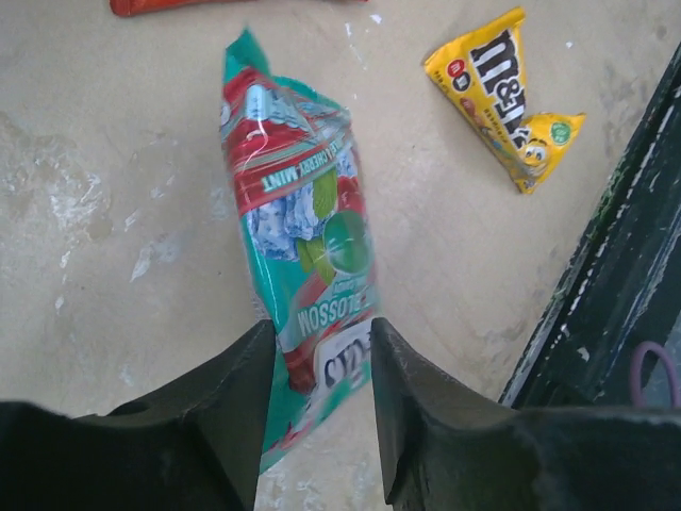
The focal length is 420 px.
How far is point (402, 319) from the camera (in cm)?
28.3
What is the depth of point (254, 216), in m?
0.144
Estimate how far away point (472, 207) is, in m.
0.298
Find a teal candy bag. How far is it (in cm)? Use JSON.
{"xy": [289, 148], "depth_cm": 15.5}
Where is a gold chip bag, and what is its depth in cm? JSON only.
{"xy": [479, 68], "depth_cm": 26.0}
